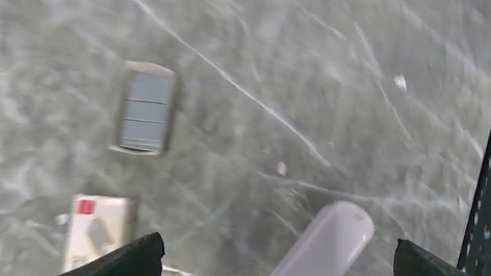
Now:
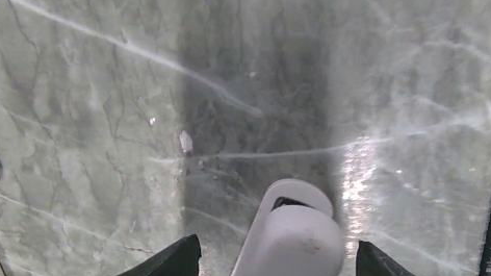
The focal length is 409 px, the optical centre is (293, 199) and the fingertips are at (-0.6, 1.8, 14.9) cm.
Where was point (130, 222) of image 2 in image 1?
[229, 207]
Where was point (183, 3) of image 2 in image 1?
[305, 98]
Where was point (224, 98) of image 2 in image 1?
[311, 151]
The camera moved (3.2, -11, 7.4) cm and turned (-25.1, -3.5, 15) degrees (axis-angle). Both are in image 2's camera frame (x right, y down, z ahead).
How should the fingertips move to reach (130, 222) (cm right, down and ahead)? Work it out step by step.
In image 1: (229, 207)
Lens distortion: small
With the camera's turn undone = (229, 207) rotated by (25.1, 3.5, -15) degrees = (230, 35)
Disparity in y = 35 − 222 = -187 px
Pixels from centre = 35 − 199 = -164 px
Depth = (focal length × move down − pixels from centre × move ahead) / disparity = (409 × (-11) − (-164) × 7.4) / (-187) = (-4499 − (-1213.6)) / (-187) = -3285.4 / (-187) = 17.6 cm
Right of the camera = (x − centre x) × depth / focal length = (130 − 293) × 17.6 / 409 = -7.0 cm
Down from the camera = (y − centre y) × depth / focal length = (222 − 199) × 17.6 / 409 = 1.0 cm
From the fingertips = (right, down, depth) − fingertips = (-7.0, 1.0, 17.6) − (-0.6, 1.8, 14.9) = (-6.4, -0.8, 2.7) cm
Would the fingertips close on that exact spot? no
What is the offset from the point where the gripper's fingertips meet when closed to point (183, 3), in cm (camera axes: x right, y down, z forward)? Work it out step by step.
In image 1: (305, 98)
Lens distortion: small
With the camera's turn undone = (305, 98) rotated by (25.1, 3.5, -15) degrees = (275, -133)
Disparity in y = -133 − 3 = -136 px
Pixels from centre = -133 − 199 = -332 px
Depth = (focal length × move down − pixels from centre × move ahead) / disparity = (409 × (-11) − (-332) × 7.4) / (-136) = (-4499 − (-2456.8)) / (-136) = -2042.2 / (-136) = 15.0 cm
Right of the camera = (x − centre x) × depth / focal length = (183 − 293) × 15.0 / 409 = -4.0 cm
Down from the camera = (y − centre y) × depth / focal length = (3 − 199) × 15.0 / 409 = -7.2 cm
From the fingertips = (right, down, depth) − fingertips = (-4.0, -7.2, 15.0) − (-0.6, 1.8, 14.9) = (-3.4, -9.0, 0.1) cm
Would the fingertips close on that exact spot? no
